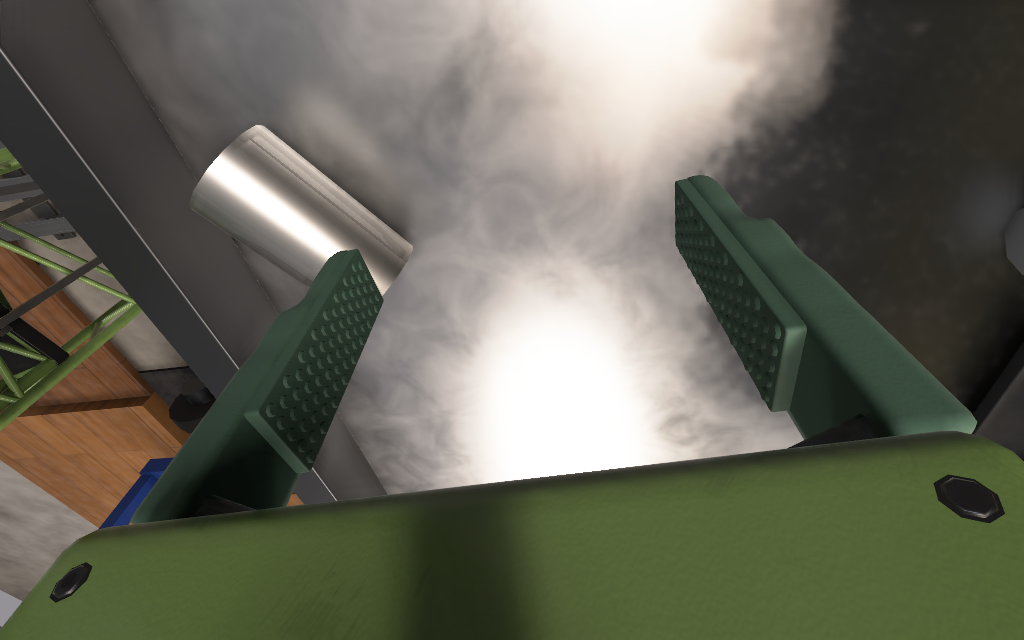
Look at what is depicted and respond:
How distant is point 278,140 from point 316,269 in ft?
0.279

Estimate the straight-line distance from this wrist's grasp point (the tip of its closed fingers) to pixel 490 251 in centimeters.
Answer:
21.0

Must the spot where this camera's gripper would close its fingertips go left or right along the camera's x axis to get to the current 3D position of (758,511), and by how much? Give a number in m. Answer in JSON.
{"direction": "right", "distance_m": 0.022}

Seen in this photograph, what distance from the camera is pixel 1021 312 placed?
36.5 cm

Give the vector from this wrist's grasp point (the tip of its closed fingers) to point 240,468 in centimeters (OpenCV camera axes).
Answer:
(-5.5, 5.4, -5.6)

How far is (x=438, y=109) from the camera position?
28.8 centimetres

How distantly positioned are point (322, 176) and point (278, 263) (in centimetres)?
6.4

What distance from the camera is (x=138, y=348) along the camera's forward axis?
160.4 cm

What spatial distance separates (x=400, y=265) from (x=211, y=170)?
0.387 ft

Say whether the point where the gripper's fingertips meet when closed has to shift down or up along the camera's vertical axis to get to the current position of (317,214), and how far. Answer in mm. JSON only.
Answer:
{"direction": "up", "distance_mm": 42}

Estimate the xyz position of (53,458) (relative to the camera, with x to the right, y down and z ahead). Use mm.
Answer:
(-1980, 598, 1904)

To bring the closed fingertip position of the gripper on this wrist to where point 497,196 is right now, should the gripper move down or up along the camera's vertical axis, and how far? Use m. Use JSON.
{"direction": "up", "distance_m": 0.066}

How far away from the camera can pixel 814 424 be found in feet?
0.253

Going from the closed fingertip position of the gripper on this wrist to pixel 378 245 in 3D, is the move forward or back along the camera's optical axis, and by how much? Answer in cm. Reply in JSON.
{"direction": "forward", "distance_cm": 15.3}

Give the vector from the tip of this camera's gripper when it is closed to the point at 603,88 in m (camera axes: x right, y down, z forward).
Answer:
(0.056, -0.121, 0.133)

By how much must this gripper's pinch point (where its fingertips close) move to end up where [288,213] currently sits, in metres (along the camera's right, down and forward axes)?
(-0.137, -0.041, 0.125)

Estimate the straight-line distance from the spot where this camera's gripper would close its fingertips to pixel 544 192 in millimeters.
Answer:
189

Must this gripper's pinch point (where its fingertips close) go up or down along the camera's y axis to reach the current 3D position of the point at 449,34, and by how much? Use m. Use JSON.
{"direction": "up", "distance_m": 0.146}

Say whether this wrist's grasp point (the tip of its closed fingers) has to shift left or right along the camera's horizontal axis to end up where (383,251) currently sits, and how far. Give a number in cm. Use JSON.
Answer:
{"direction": "left", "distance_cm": 8.8}

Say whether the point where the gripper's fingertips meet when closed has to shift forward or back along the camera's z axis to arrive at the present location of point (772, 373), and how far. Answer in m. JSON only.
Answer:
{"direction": "back", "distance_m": 0.061}
